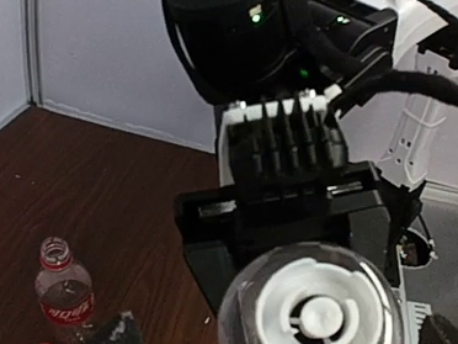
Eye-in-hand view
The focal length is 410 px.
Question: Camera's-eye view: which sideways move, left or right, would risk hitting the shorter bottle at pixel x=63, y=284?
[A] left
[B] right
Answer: [A] left

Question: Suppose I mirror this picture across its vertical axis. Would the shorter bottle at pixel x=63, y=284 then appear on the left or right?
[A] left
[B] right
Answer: [B] right

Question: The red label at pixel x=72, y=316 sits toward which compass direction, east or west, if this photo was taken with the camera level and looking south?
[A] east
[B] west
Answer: [A] east

